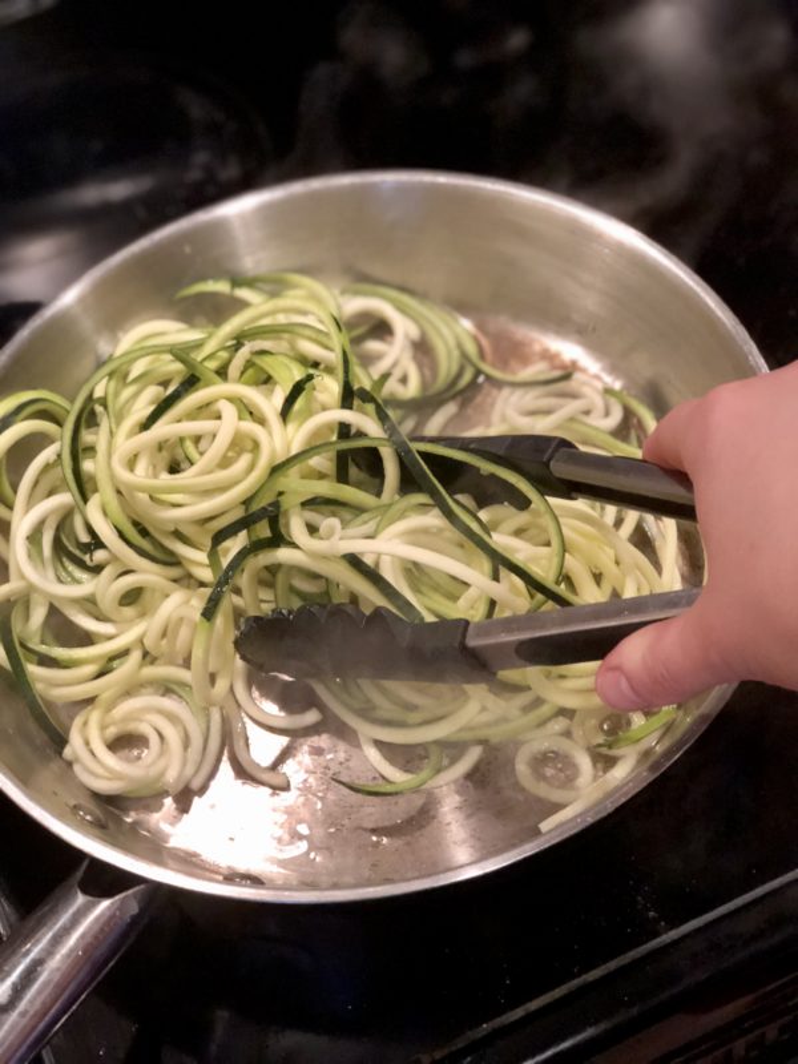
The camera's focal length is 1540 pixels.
### What's the actual width across the tongs at (499, 636)? Answer in a sentence.
The estimated width of the tongs at (499, 636) is 0.086 m.

